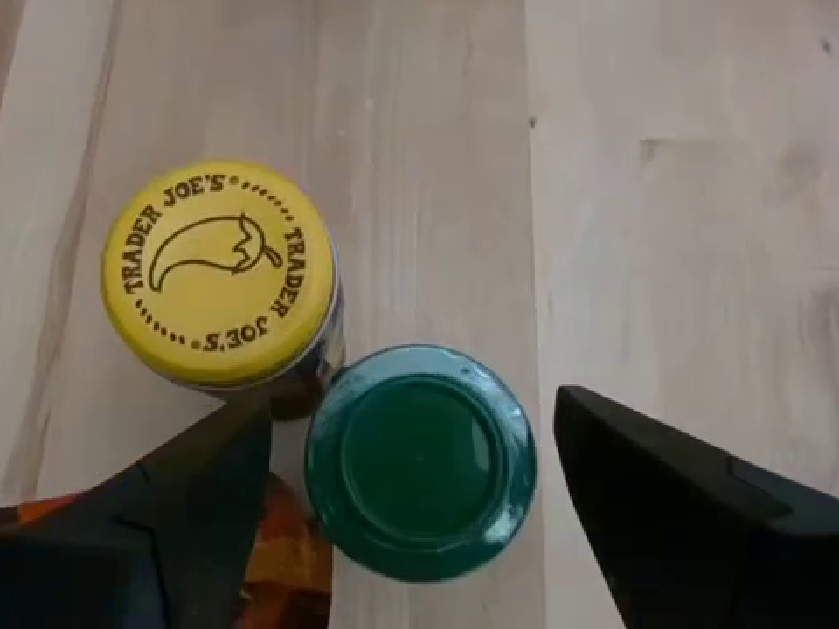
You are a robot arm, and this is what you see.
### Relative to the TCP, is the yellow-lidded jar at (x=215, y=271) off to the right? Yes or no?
No.

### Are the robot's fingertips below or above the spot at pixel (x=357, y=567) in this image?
Above.

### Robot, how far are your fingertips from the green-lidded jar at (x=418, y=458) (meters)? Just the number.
0.009

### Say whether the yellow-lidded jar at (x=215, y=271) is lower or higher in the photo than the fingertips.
Higher.

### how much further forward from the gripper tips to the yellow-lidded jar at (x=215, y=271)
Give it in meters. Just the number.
0.017

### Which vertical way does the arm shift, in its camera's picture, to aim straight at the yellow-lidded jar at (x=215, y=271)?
up

